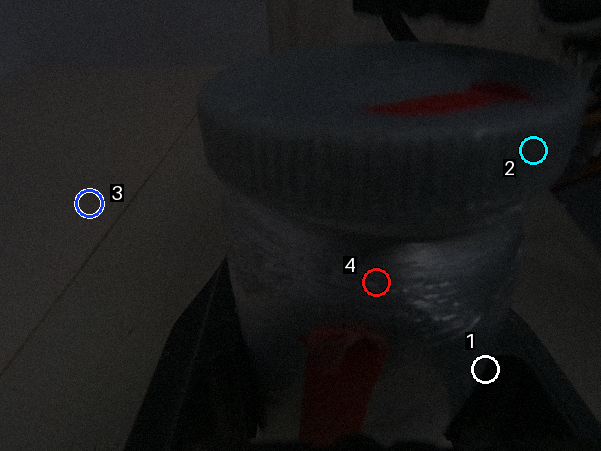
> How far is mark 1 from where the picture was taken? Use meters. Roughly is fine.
0.06
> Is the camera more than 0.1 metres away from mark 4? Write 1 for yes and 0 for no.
0
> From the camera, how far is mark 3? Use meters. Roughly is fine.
0.33
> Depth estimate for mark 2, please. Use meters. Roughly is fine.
0.05
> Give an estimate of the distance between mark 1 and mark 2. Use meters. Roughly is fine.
0.04
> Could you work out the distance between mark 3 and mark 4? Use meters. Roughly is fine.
0.35
